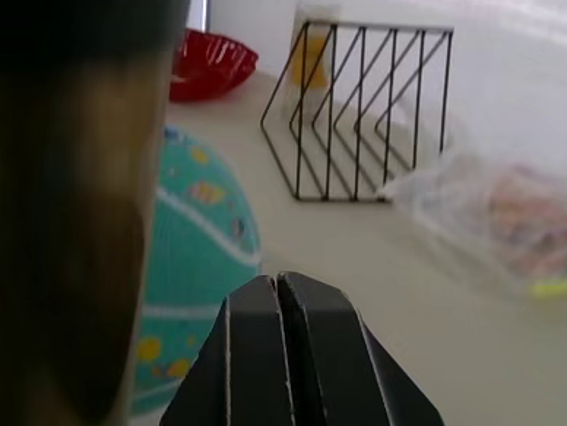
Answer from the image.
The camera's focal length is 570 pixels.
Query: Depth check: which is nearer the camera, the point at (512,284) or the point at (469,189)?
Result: the point at (512,284)
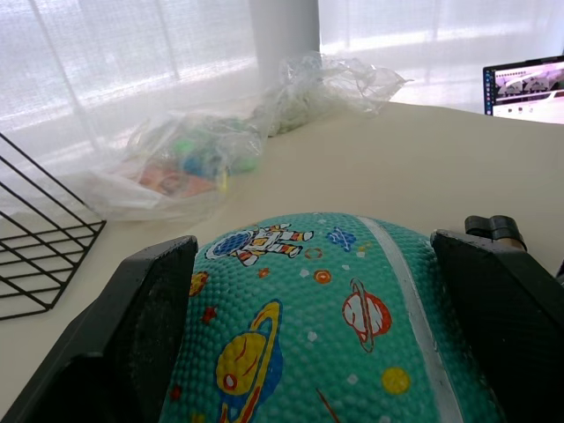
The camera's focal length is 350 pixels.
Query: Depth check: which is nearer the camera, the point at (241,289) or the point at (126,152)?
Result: the point at (241,289)
